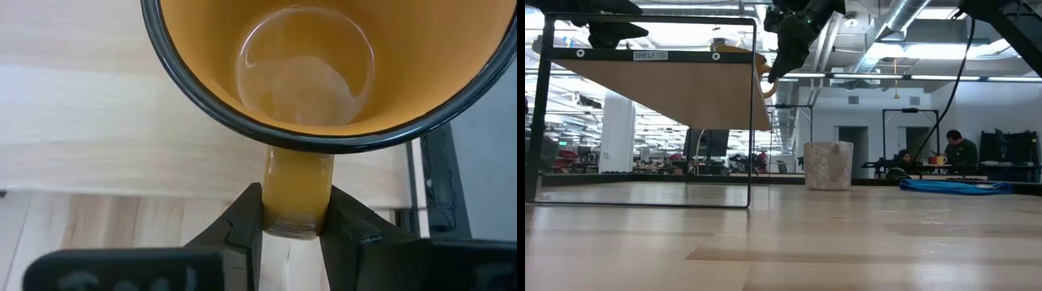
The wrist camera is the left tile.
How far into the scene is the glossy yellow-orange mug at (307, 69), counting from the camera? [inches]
4.5
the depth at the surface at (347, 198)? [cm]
8.7
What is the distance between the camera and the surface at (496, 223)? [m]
1.290
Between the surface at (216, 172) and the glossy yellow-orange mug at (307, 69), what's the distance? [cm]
9.6
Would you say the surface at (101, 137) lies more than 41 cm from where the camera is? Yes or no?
no
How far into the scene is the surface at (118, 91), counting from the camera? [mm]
184
